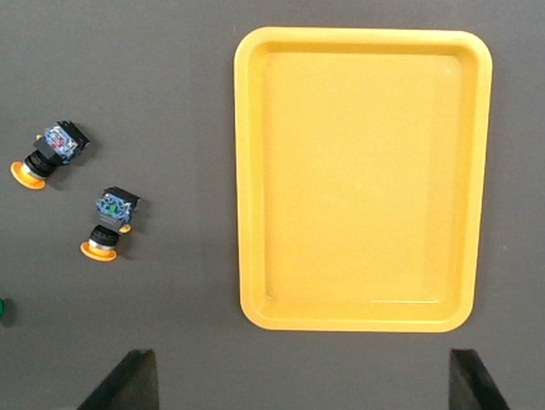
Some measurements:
Say whether point x=114, y=69 is located less than 50 inches from the camera that shot this. Reply YES or NO.
=> YES.
Where along the depth axis is the yellow tray near x=362, y=176, counting from the camera? (Unit: inches) A rough figure will do. Don't use digits.
=> Twenty-two inches.
From where this photo was taken, how far away is point x=353, y=192? (Unit: inches) A rough figure will do. Don't use digits.
=> Twenty-two inches.
How far is point x=182, y=233 from me, looking through this camera? (Unit: inches) A rough figure will do. Don't use digits.
=> Twenty-four inches.
Distance of point x=508, y=365 from the lens? (Unit: inches) A rough figure will do. Don't use digits.
=> Twenty-three inches.
Tell me the distance from the viewpoint to point x=515, y=202. (Unit: inches) A rough figure will do. Don't use digits.
=> Twenty-one inches.
